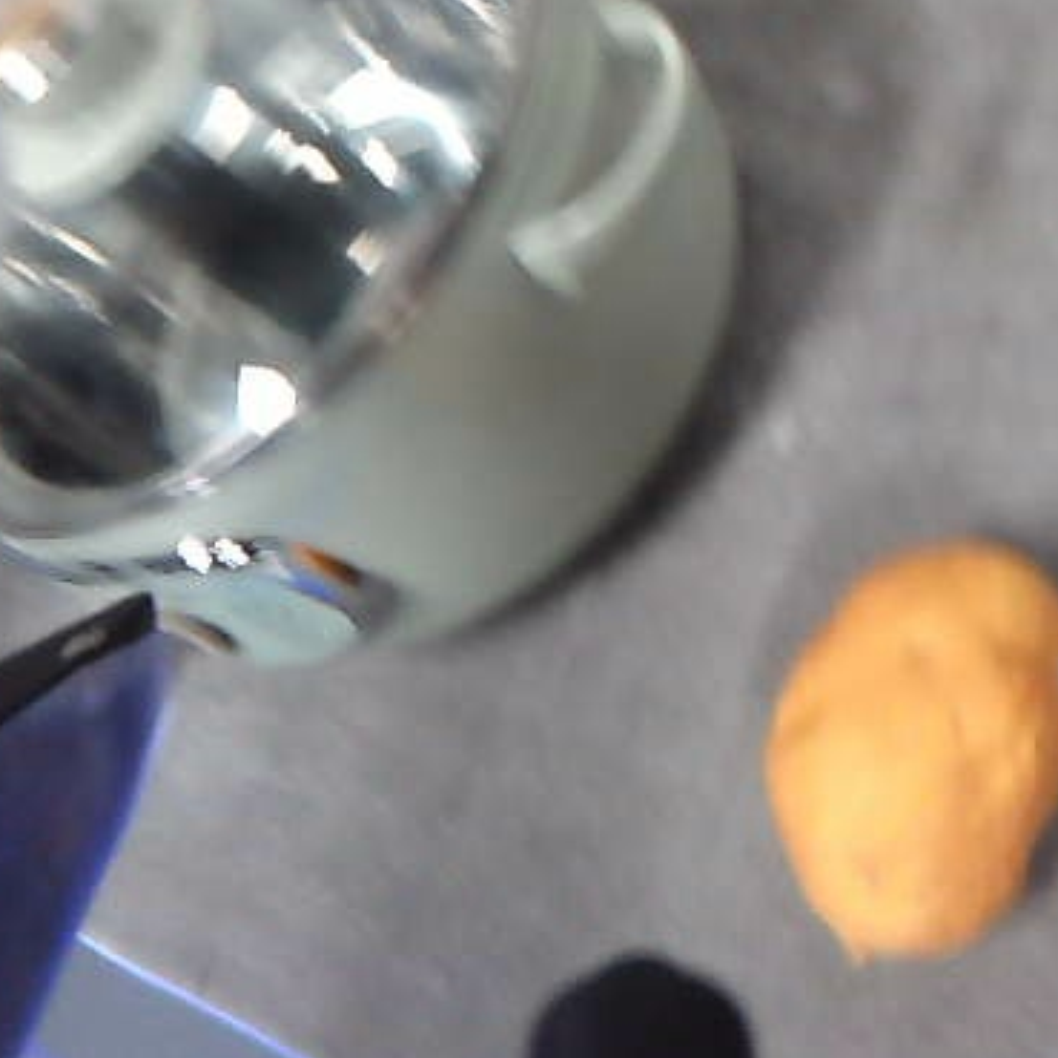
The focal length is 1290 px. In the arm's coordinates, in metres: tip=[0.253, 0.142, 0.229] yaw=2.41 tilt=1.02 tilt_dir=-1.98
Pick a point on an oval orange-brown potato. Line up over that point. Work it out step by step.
Oval orange-brown potato: at (921, 723)
Where the gripper would land: (1055, 954)
Offset right in the picture ~ -0.011 m
Offset up in the picture ~ 0.039 m
Picture right, in the arm's axes = (cos(yaw), sin(yaw)) = (cos(2.41), sin(2.41)) = (-0.744, 0.668)
Picture up, in the arm's axes = (-sin(yaw), cos(yaw)) = (-0.668, -0.744)
Move = offset right * picture right + offset up * picture up = -0.011 * (-0.744, 0.668) + 0.039 * (-0.668, -0.744) = (-0.018, -0.036) m
New position = tip + move = (0.253, 0.142) + (-0.018, -0.036) = (0.235, 0.106) m
Distance to move = sqrt((-0.018)**2 + (-0.036)**2) = 0.040 m
Already lined up (within 0.02 m)? 0.040 >= 0.02, so no
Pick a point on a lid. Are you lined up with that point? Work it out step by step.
Lid: at (176, 288)
Where the gripper would land: (1055, 954)
Offset right in the picture ~ -0.260 m
Offset up in the picture ~ 0.233 m
Picture right, in the arm's axes = (cos(yaw), sin(yaw)) = (cos(2.41), sin(2.41)) = (-0.744, 0.668)
Picture up, in the arm's axes = (-sin(yaw), cos(yaw)) = (-0.668, -0.744)
Move = offset right * picture right + offset up * picture up = -0.260 * (-0.744, 0.668) + 0.233 * (-0.668, -0.744) = (0.038, -0.347) m
New position = tip + move = (0.253, 0.142) + (0.038, -0.347) = (0.291, -0.205) m
Distance to move = sqrt(0.038**2 + (-0.347)**2) = 0.349 m
Lined up (within 0.02 m)? 0.349 >= 0.02, so no
